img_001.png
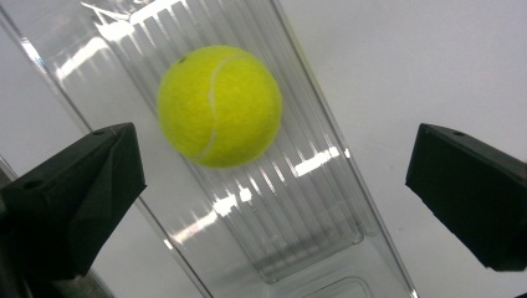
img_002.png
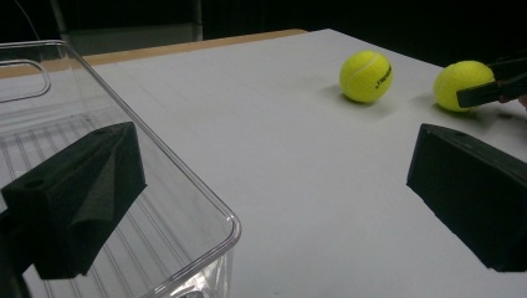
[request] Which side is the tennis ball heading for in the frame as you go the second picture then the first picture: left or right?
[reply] left
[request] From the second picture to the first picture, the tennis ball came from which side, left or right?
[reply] right
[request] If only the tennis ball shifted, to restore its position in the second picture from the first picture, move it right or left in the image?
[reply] right
